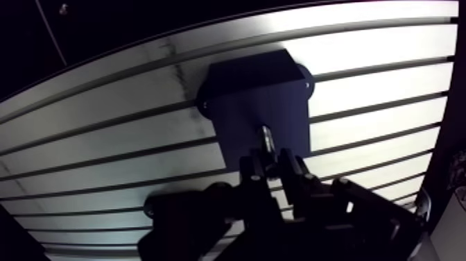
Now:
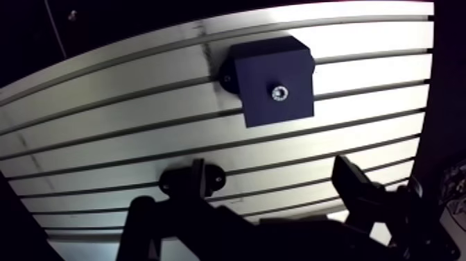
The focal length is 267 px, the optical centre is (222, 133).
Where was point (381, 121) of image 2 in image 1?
[391, 140]
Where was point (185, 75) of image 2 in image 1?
[157, 101]
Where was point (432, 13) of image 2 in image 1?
[456, 14]
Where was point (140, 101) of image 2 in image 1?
[112, 130]
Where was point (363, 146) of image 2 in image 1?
[369, 166]
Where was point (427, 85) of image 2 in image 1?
[445, 98]
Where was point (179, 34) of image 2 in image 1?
[144, 55]
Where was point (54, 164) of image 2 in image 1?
[38, 189]
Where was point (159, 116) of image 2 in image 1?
[134, 146]
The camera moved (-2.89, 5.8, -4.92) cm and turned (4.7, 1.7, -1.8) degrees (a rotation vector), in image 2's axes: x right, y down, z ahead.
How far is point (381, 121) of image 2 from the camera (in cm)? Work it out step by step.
In image 1: (391, 140)
Lens distortion: too large to triangulate
Depth by eye ≈ 35.5 cm
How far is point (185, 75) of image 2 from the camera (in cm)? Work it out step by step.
In image 1: (157, 101)
Lens distortion: small
Without the rotation = (157, 101) rotated by (-4.7, -1.7, 1.8) degrees = (150, 121)
Parallax in y = 121 - 75 = 46 px
Pixels from centre = 121 - 133 = -12 px
Depth = (focal length × move down - pixels from centre × move ahead) / parallax = (267 × 5.8 - (-12) × (-4.92)) / 46 = (1548.6 - 59.04) / 46 = 1489.56 / 46 = 32.4 cm
